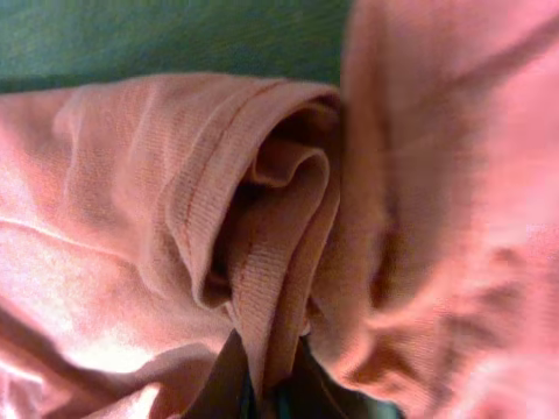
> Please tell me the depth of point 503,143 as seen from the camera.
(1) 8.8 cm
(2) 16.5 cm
1
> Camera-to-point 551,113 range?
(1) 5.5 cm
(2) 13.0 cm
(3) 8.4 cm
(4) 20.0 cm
3
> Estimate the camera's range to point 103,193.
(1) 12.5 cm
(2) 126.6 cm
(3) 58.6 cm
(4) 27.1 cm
1
